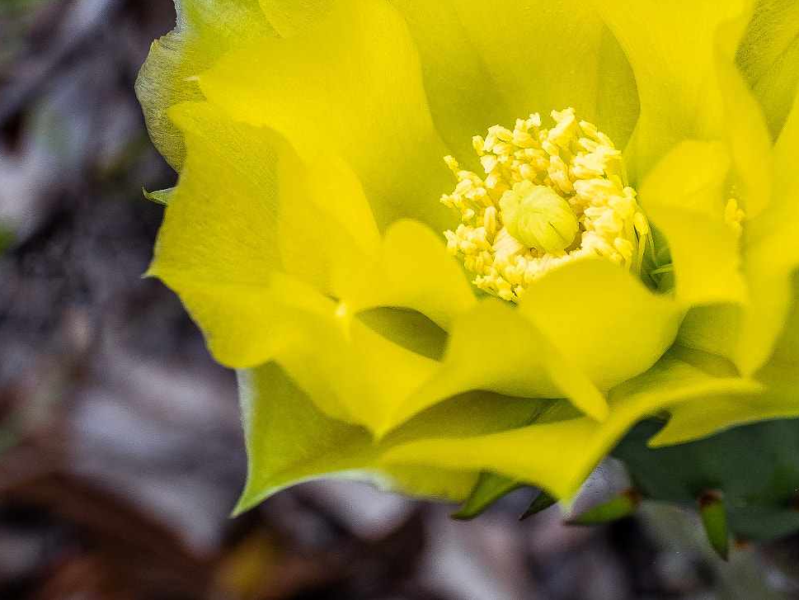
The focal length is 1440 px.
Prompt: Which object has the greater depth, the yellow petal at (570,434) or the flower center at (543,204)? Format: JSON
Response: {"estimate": "flower center"}

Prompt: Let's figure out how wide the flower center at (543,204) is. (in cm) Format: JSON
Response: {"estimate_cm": 2.0}

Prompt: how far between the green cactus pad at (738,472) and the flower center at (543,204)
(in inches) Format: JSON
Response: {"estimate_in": 1.2}

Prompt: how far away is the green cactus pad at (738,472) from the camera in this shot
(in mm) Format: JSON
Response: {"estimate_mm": 134}

